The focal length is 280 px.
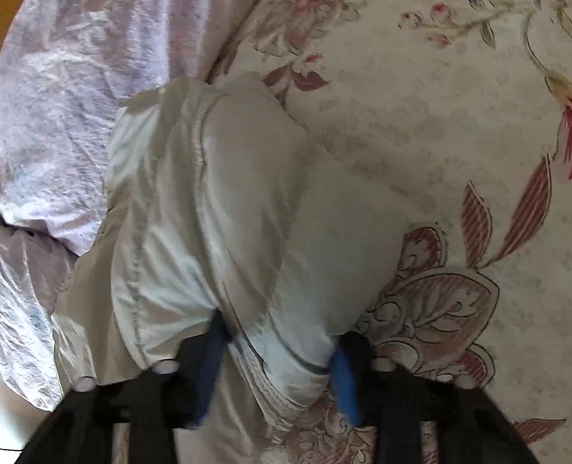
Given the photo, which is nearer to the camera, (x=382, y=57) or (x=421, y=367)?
(x=421, y=367)

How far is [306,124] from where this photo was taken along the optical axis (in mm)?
155

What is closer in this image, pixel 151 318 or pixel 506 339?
pixel 506 339

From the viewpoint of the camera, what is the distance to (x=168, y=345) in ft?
0.37

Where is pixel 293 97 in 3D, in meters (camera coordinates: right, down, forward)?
(0.006, -0.086, 0.167)

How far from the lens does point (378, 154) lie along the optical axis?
0.12 metres

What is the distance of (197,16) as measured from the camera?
8.36 inches

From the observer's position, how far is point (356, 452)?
0.10 m

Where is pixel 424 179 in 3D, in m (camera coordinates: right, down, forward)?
(0.056, -0.022, 0.105)

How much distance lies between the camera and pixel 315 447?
0.11 m

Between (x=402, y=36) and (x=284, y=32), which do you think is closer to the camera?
(x=402, y=36)

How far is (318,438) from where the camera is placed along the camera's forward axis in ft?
0.37

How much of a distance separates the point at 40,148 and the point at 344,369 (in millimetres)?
360

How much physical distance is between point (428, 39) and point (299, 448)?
0.22m

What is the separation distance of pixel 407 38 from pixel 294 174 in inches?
4.09

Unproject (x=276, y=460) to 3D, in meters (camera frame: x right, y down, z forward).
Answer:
(-0.004, 0.132, 0.125)

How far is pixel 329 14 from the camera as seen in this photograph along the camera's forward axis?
0.16m

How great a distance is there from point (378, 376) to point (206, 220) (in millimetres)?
83

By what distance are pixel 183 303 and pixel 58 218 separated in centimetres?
30.7

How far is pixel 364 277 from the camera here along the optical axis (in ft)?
0.32

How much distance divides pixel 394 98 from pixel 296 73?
0.262 feet

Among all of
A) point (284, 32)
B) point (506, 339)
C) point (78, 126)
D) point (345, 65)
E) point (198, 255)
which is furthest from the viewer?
point (78, 126)

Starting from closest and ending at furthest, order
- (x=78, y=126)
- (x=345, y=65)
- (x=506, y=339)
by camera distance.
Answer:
(x=506, y=339) < (x=345, y=65) < (x=78, y=126)
